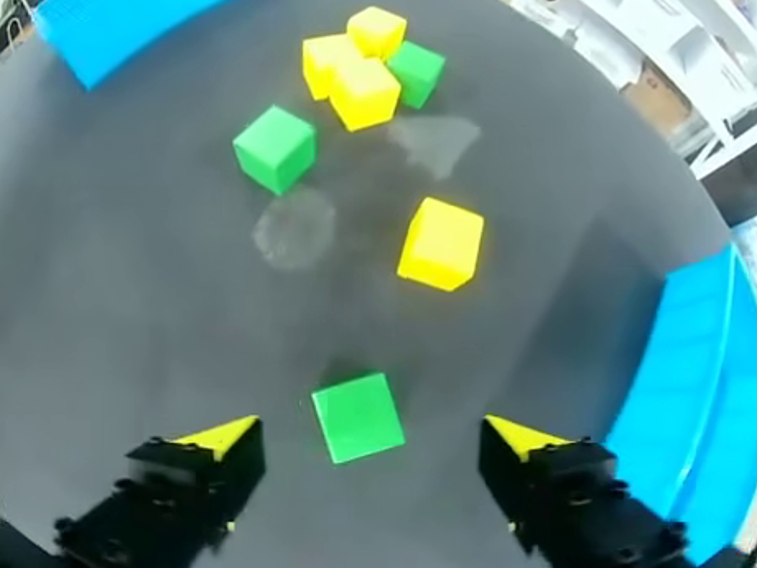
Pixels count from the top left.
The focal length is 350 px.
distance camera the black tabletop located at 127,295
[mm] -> 149 mm
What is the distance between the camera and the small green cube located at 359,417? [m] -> 0.124 m
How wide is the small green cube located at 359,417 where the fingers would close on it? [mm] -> 29 mm
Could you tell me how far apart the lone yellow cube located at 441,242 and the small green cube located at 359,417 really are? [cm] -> 8.0 cm
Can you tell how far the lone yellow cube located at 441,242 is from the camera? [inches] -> 5.9 in
